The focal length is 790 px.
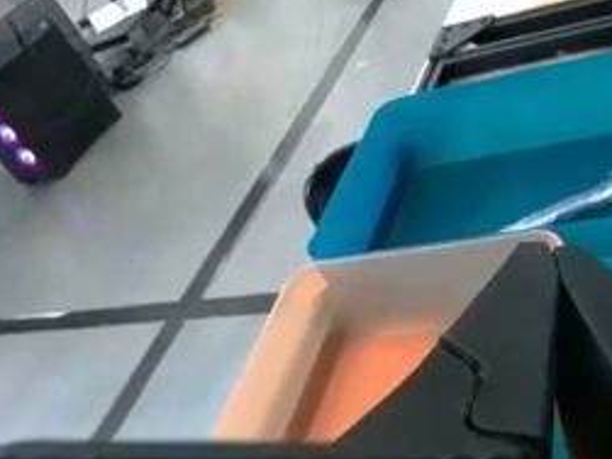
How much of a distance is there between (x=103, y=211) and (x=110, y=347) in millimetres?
917

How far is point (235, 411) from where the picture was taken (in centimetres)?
50.1

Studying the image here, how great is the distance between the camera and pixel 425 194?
64.4cm

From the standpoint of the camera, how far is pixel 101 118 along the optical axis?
154.01 inches

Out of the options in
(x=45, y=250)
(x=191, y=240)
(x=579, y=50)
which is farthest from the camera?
(x=45, y=250)

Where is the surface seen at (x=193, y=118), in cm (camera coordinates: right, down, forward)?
(-46.4, -48.3, 355.7)

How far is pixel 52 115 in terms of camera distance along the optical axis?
12.321 ft

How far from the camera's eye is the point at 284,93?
328.2cm

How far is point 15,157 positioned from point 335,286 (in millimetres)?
3408

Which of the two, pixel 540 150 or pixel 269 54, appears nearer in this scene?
pixel 540 150

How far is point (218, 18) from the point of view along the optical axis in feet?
14.668

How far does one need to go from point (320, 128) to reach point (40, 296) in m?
1.094

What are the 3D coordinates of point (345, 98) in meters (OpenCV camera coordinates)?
(0.149, -0.490, 2.981)

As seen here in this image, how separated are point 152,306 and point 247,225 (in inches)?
14.44

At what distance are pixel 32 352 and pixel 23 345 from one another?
0.078m

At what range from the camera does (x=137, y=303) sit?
8.462 ft

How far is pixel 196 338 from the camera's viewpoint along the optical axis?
2281mm

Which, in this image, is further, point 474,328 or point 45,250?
point 45,250

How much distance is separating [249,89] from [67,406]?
5.326 ft

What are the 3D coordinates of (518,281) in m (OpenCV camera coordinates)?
(0.025, 0.006, 0.090)

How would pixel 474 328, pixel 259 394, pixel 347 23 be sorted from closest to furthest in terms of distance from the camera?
pixel 474 328, pixel 259 394, pixel 347 23

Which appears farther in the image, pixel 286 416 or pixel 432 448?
pixel 286 416

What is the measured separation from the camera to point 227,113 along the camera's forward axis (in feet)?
11.132
